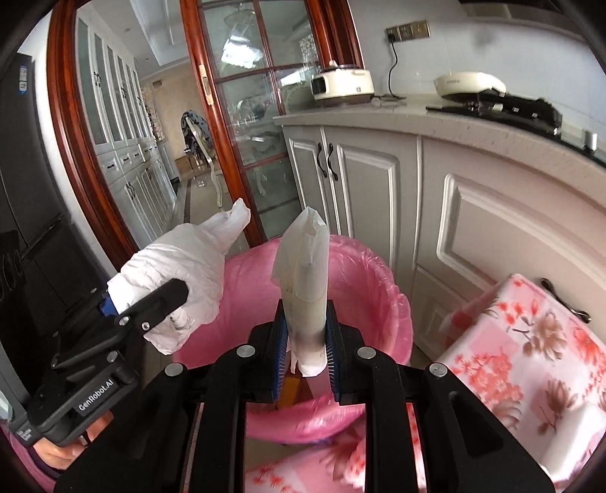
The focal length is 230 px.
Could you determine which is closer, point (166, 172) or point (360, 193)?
point (360, 193)

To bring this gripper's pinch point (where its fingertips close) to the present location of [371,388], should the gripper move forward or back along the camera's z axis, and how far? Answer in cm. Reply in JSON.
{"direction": "back", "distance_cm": 6.8}

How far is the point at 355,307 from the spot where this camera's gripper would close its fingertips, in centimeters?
19.1

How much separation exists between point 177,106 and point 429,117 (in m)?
5.601

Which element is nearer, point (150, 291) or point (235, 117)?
point (150, 291)

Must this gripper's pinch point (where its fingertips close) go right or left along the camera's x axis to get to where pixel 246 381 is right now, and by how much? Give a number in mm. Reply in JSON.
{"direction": "left", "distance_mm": 21}

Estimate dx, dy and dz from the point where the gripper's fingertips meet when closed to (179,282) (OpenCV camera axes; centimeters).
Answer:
(-7.9, -1.7, 0.1)

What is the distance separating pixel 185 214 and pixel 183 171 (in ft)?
9.267

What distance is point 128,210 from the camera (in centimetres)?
121.4

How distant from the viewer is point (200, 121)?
79.17 inches

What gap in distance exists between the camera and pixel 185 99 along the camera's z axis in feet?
12.910

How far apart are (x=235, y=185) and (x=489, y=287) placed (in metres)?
1.144

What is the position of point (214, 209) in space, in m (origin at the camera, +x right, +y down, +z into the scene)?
(-0.992, -0.461, 2.423)

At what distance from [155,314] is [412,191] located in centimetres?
50.9

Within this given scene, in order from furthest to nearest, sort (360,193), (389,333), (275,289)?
(360,193)
(275,289)
(389,333)

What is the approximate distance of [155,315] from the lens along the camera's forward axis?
11.1 cm

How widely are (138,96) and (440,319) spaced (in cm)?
368.3

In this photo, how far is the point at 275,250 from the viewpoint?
318 mm

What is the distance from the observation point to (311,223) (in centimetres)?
10.3

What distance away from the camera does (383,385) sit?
61 mm

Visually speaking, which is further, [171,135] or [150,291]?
[171,135]

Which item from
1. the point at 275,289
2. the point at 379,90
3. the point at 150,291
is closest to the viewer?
the point at 150,291

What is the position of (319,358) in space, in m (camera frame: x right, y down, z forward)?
(0.008, 0.057, 0.115)

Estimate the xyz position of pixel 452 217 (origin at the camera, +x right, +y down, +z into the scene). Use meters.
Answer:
(0.291, -0.066, 0.394)

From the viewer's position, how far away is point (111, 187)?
100.6cm

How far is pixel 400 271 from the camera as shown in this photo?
0.641 metres

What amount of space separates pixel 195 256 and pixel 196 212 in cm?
265.9
